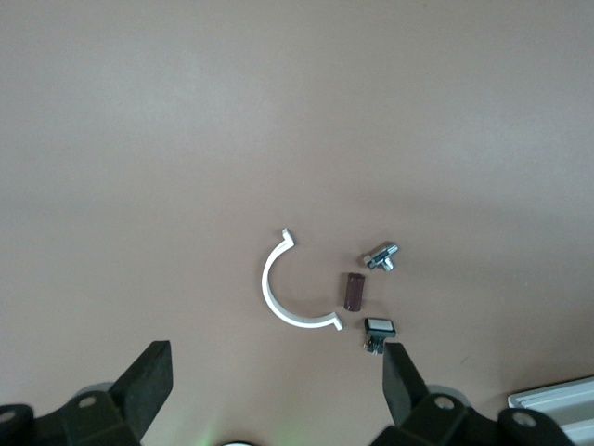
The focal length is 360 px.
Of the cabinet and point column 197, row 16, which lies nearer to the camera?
No cabinet in view.
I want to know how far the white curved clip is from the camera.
0.632 metres.
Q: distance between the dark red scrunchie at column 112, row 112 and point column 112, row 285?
Not in the image.
